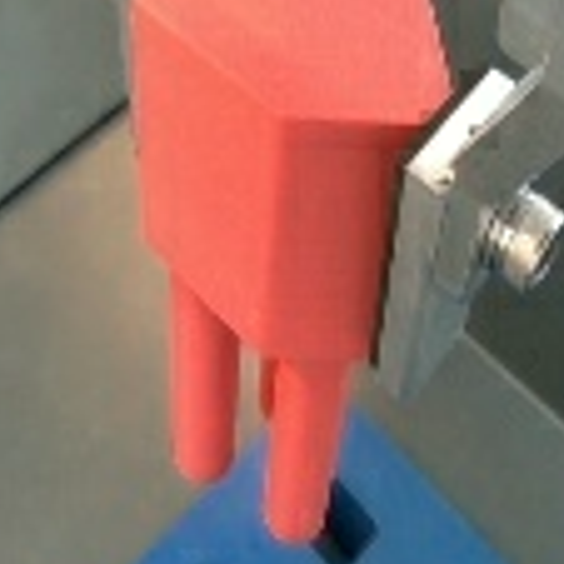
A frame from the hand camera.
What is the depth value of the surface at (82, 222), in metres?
0.528 metres
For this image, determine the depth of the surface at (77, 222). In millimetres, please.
528 millimetres
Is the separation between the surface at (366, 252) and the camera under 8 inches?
Yes
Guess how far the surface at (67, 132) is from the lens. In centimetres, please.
56.6 centimetres
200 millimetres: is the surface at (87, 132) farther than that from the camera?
Yes
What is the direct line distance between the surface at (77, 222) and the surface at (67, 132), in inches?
2.6 inches
